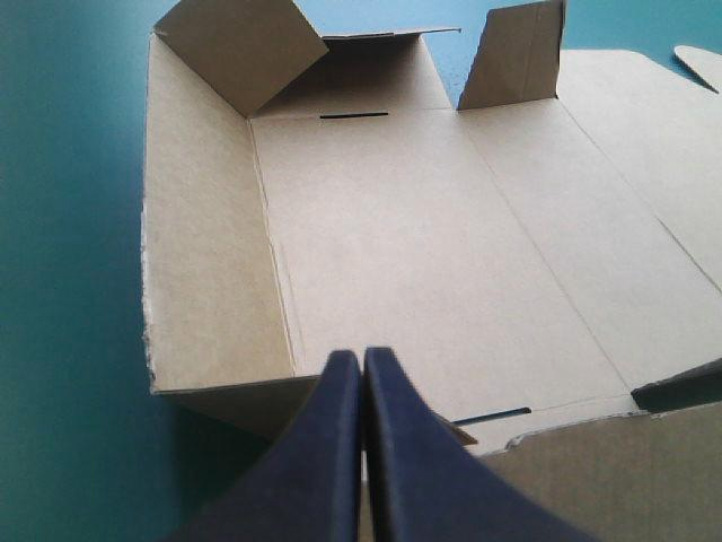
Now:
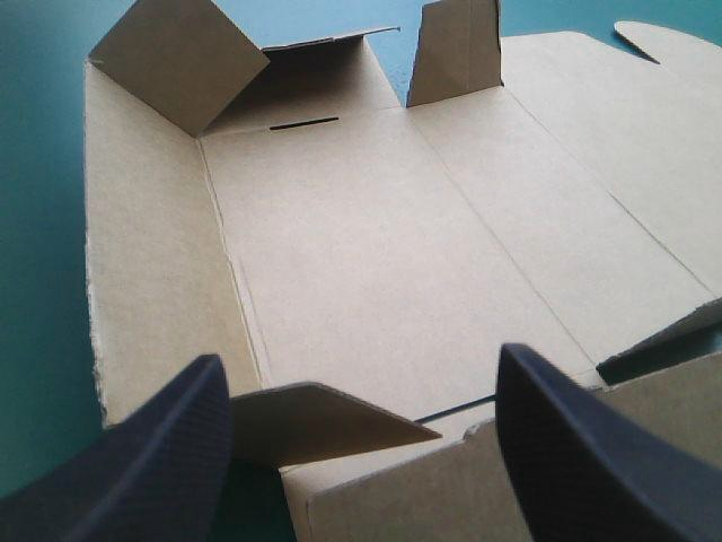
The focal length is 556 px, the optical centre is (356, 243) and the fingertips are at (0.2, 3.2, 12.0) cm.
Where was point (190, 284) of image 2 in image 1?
[234, 261]
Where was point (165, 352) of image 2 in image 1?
[209, 326]
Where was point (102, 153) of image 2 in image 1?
[162, 123]
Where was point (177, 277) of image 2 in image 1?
[223, 253]
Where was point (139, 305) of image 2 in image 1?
[188, 277]
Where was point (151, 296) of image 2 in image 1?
[199, 269]
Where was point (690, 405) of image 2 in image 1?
out of view
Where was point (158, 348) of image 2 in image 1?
[203, 321]
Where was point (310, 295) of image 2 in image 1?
[348, 286]
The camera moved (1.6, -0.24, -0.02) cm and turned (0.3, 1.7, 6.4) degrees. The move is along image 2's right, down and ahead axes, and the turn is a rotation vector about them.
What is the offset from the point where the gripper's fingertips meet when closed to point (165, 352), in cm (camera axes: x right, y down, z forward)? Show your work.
Match in image 1: (209, 326)
Lens distortion: small
Without the rotation = (209, 326) rotated by (-0.3, -1.7, -6.4) degrees = (202, 347)
Parallax in x = 202 - 165 = 37 px
Pixels from centre = 202 - 356 = -154 px
Depth = (focal length × move right - pixels from centre × move ahead) / parallax = (556 × 1.6 - (-154) × (-0.02)) / 37 = (889.6 - 3.08) / 37 = 886.52 / 37 = 24.0 cm
Right of the camera = (x - centre x) × depth / focal length = (165 - 356) × 24.0 / 556 = -8.2 cm
Down from the camera = (y - centre y) × depth / focal length = (352 - 243) × 24.0 / 556 = 4.7 cm
From the fingertips = (right, down, depth) - fingertips = (-8.2, 4.7, 24.0) - (0.2, 3.2, 12.0) = (-8.4, 1.5, 12.0) cm
Between the fingers? no
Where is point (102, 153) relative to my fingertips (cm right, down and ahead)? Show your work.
Match in image 1: (162, 123)
Lens distortion: small
Without the rotation = (162, 123) rotated by (-0.3, -1.7, -6.4) degrees = (131, 148)
Parallax in x = 131 - 102 = 29 px
Pixels from centre = 131 - 356 = -225 px
Depth = (focal length × move right - pixels from centre × move ahead) / parallax = (556 × 1.6 - (-225) × (-0.02)) / 29 = (889.6 - 4.5) / 29 = 885.1 / 29 = 30.5 cm
Right of the camera ≈ -13.8 cm
Down from the camera ≈ -4.9 cm
From the fingertips = (right, down, depth) - fingertips = (-13.8, -4.9, 30.5) - (0.2, 3.2, 12.0) = (-14.0, -8.1, 18.5) cm
Between the fingers? no
